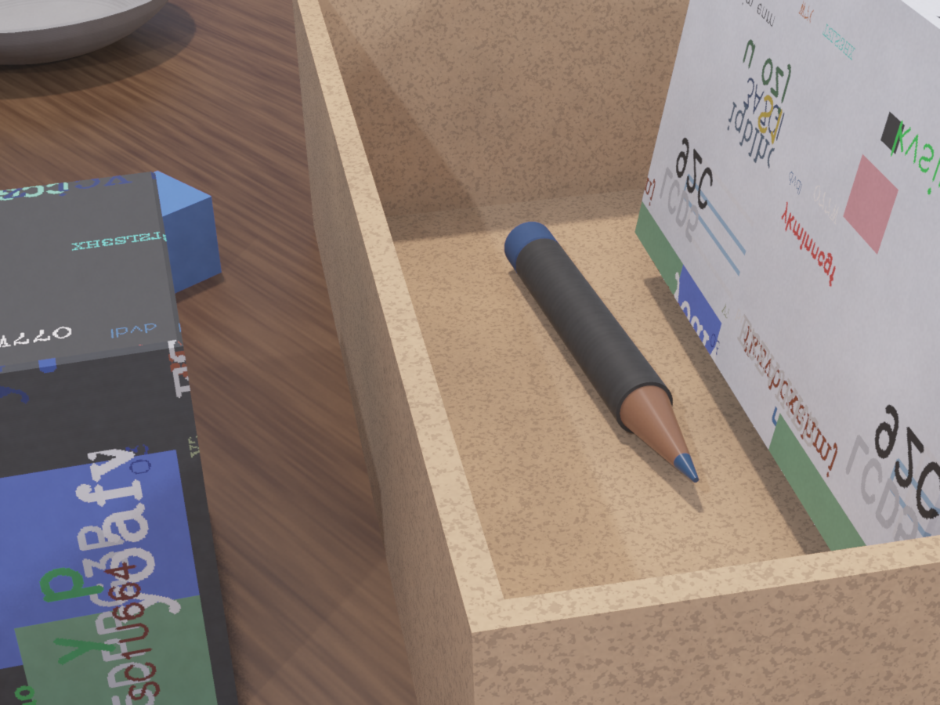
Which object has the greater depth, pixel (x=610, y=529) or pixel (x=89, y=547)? Pixel (x=610, y=529)
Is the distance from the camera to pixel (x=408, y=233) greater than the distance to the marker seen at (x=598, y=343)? Yes
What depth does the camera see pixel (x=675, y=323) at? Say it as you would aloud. Fifteen inches
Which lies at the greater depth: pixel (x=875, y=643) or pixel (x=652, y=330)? Pixel (x=652, y=330)
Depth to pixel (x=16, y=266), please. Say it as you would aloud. Ten inches
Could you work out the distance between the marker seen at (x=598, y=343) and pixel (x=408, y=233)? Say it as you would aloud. Four inches
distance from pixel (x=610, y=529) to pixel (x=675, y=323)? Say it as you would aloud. Three inches
